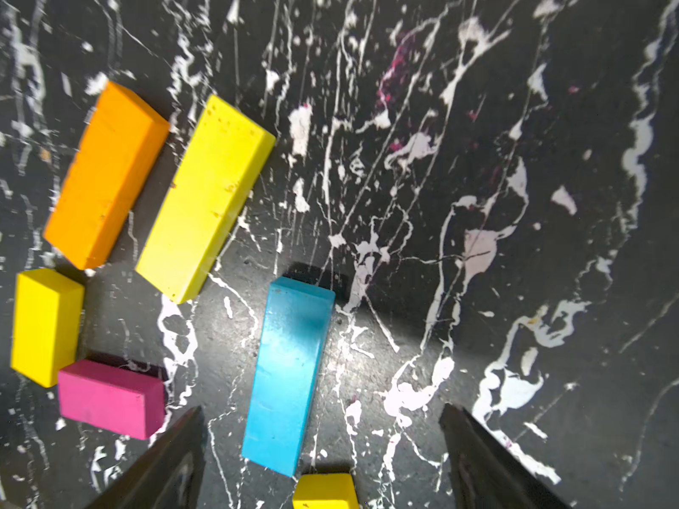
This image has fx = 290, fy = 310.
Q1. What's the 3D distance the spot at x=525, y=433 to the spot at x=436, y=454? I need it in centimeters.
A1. about 4.1 cm

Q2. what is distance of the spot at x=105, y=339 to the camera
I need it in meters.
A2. about 0.170 m

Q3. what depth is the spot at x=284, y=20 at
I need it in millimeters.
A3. about 125 mm

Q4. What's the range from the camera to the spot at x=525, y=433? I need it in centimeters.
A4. about 13.3 cm

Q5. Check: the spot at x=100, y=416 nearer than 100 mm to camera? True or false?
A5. false

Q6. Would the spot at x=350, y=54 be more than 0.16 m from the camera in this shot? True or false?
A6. false

